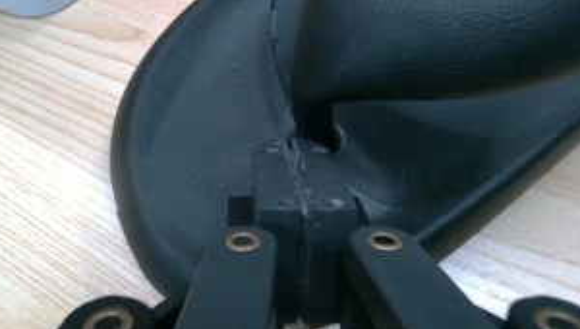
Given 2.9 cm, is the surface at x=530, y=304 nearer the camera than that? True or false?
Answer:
False.
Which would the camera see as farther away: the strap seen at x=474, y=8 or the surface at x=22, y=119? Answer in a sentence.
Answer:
That would be the surface at x=22, y=119.
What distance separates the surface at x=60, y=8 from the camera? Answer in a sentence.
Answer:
It's about 16.0 cm away.
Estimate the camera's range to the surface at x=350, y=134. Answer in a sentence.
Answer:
The surface at x=350, y=134 sits about 9.7 cm away.
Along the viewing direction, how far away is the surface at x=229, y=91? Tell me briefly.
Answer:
Looks like 11.0 cm.
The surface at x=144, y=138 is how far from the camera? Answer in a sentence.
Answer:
It's about 11.6 cm away.
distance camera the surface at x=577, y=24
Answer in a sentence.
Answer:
It's 7.7 cm away.
